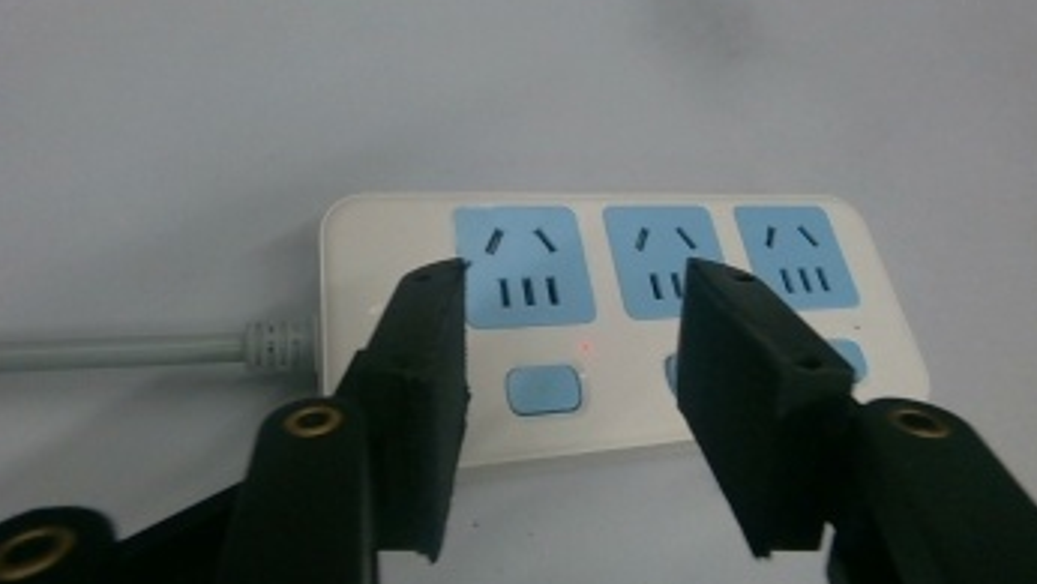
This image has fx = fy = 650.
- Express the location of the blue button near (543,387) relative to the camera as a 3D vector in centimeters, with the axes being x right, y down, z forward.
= [0.7, 2.8, 15.5]
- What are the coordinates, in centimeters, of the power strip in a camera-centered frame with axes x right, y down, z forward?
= [1.5, -0.3, 17.2]
